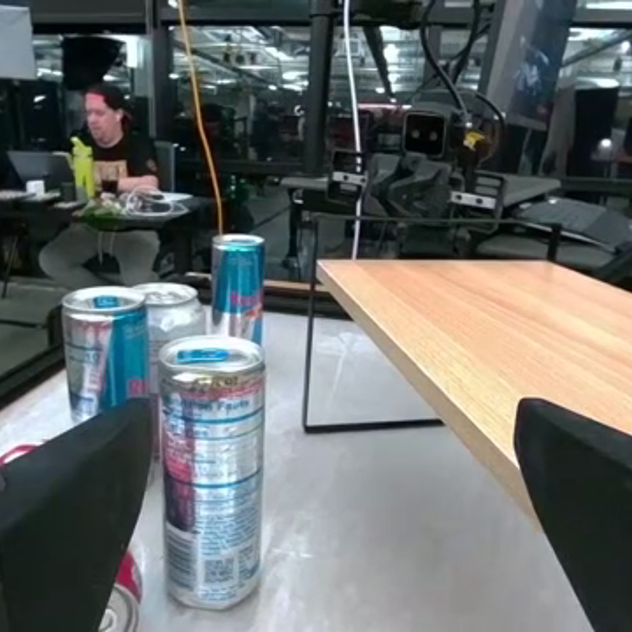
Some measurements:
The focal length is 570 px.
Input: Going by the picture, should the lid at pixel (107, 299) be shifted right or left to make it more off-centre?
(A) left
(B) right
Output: (A)
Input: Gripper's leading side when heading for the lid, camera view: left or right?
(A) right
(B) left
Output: (B)
